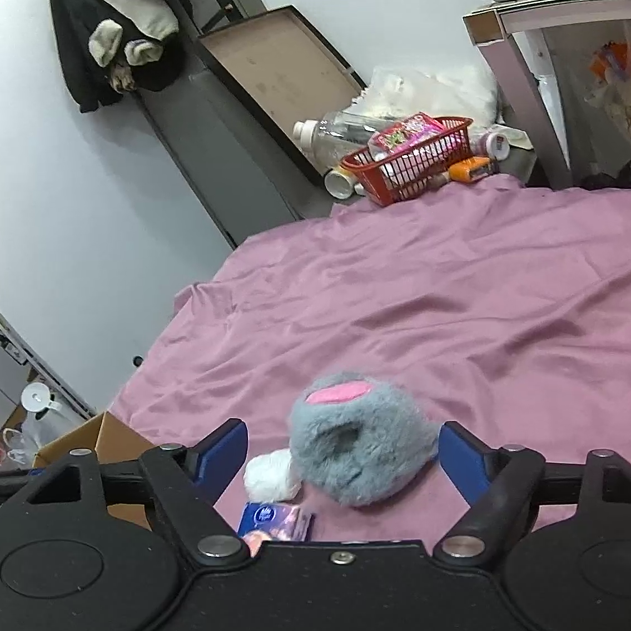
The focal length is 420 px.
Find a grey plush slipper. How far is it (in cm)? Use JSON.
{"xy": [364, 438], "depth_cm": 24.4}
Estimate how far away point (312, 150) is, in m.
0.776
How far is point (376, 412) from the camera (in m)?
0.242
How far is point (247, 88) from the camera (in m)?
0.727
